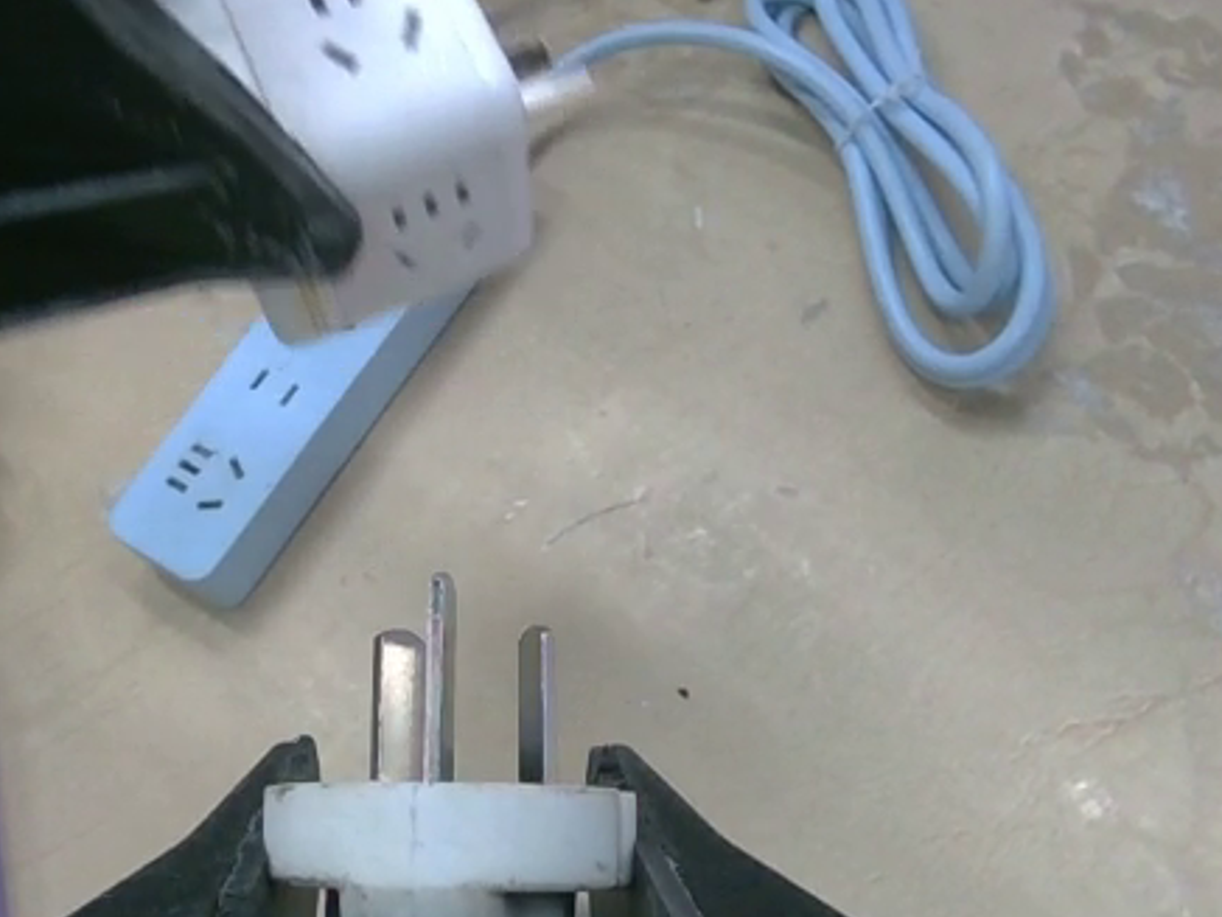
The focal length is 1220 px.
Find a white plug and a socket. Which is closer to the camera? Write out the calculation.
White plug: at (332, 12), depth ≈ 21.3 cm
Socket: at (225, 492), depth ≈ 36.2 cm
Compare the depths: 21.3 < 36.2
Closer: white plug
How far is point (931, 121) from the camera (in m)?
0.351
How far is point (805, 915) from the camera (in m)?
0.092
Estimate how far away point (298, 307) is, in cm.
22.2
